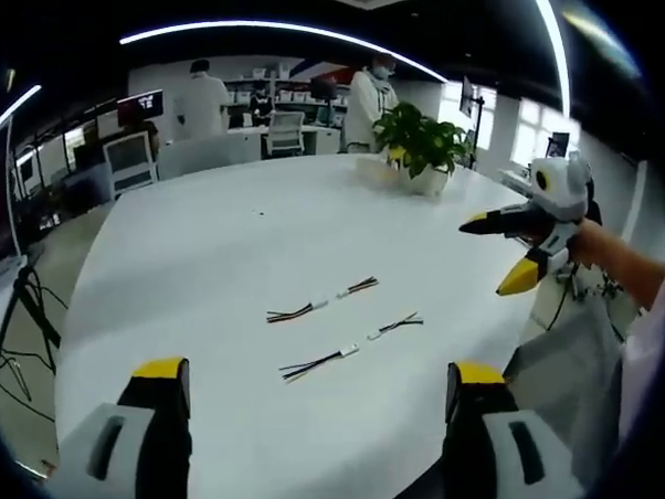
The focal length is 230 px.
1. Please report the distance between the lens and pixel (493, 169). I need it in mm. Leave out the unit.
3761
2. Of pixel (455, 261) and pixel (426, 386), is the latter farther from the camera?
no
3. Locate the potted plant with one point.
(422, 147)
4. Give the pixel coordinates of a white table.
(249, 246)
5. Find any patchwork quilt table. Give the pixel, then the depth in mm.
not found
